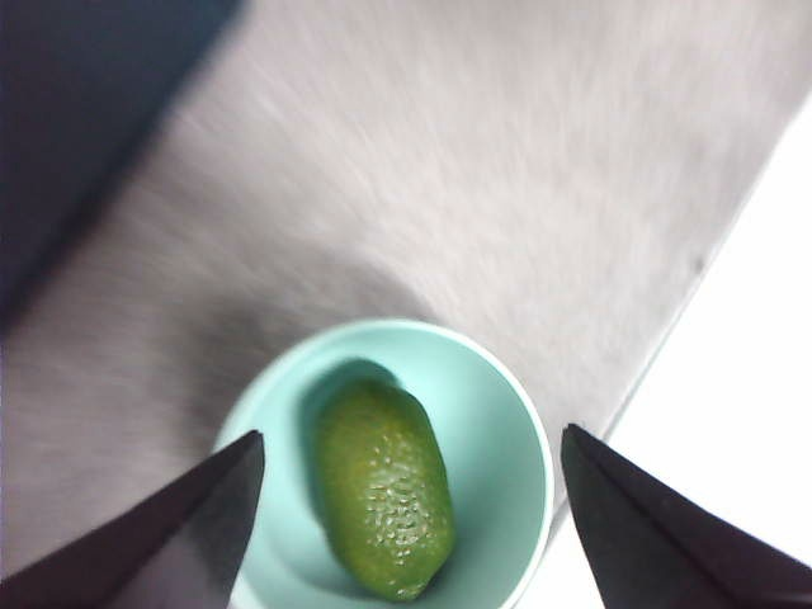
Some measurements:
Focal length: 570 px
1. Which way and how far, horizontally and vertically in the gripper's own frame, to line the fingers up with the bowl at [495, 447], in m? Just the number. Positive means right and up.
+0.031, -0.064
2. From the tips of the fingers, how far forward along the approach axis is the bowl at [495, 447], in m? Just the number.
0.092
